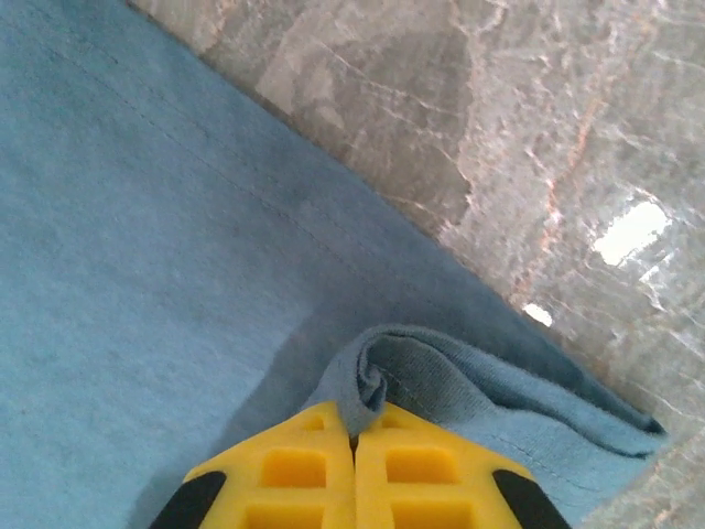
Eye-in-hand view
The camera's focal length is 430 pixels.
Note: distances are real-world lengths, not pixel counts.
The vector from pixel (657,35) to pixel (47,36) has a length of 129 millimetres.
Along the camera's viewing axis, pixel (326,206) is 103 millimetres out.
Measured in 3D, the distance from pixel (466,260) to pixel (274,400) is 66 millimetres.
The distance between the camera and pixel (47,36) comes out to 94 millimetres.
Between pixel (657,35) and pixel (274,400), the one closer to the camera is pixel (657,35).
